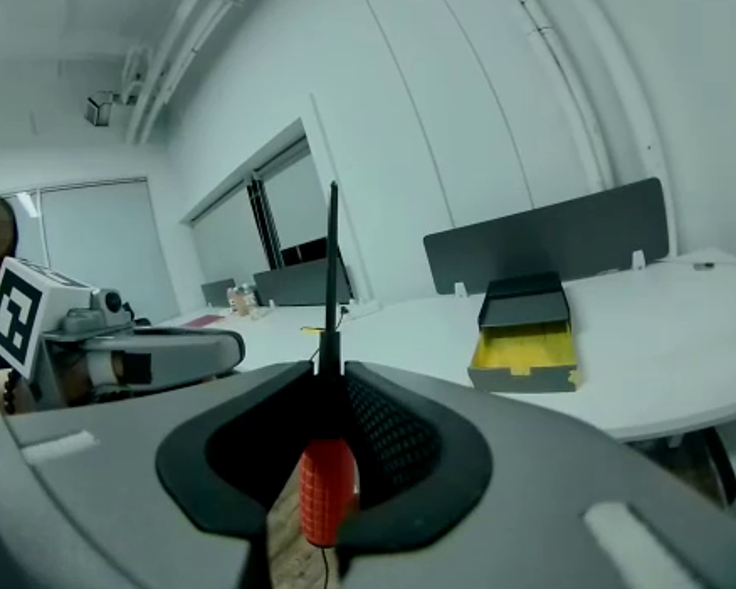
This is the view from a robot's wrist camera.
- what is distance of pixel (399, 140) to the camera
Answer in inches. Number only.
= 36.8
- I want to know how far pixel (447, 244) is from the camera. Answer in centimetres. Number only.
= 88.9
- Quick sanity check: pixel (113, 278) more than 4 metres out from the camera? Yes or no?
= No.
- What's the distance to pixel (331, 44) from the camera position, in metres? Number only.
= 0.865
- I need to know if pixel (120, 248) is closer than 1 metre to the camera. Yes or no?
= No.
